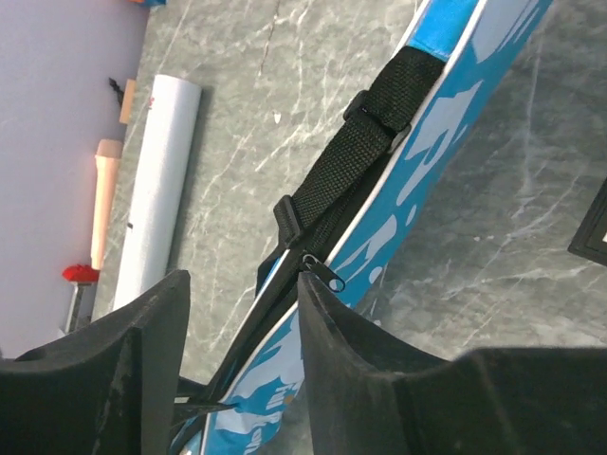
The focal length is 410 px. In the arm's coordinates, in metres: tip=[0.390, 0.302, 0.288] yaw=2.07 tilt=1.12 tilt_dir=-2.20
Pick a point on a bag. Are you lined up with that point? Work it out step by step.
Bag: pixel (346, 217)
Spot straight below the gripper: (463, 265)
Error right in the image: about 0.010 m (measured in the arm's xy plane; from this camera angle, the point appears left of the landing spot)
Error up in the image: about 0.025 m
Image right, in the arm's axes = (cos(yaw), sin(yaw)) = (cos(2.07), sin(2.07)) = (-0.479, 0.878)
Image up, in the arm's axes = (-sin(yaw), cos(yaw)) = (-0.878, -0.479)
Move = error right * image right + error up * image up = 0.010 * (-0.479, 0.878) + 0.025 * (-0.878, -0.479) = (-0.027, -0.003) m
Target = tip + move = (0.390, 0.302) + (-0.027, -0.003) = (0.363, 0.299) m
Distance to move = sqrt((-0.027)^2 + (-0.003)^2) = 0.027 m
Lined up (within 0.02 m)? 0.027 >= 0.02, so no
